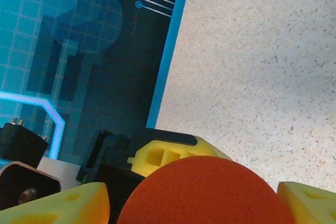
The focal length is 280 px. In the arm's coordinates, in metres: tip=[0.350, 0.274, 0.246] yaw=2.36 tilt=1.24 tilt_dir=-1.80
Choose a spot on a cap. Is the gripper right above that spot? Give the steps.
Cap: at (204, 212)
Spot straight below the gripper: (191, 196)
Gap right in the picture ≈ 0.016 m
Gap up in the picture ≈ -0.006 m
Picture right, in the arm's axes = (cos(yaw), sin(yaw)) = (cos(2.36), sin(2.36)) = (-0.710, 0.704)
Picture up, in the arm's axes = (-sin(yaw), cos(yaw)) = (-0.704, -0.710)
Move = gap right × picture right + gap up × picture up = 0.016 × (-0.710, 0.704) + (-0.006) × (-0.704, -0.710) = (-0.007, 0.016) m
New position = tip + move = (0.350, 0.274) + (-0.007, 0.016) = (0.343, 0.290) m
Length of the move = √((-0.007)² + 0.016²) = 0.017 m
Lined up (within 0.02 m)? 0.017 < 0.02, so yes
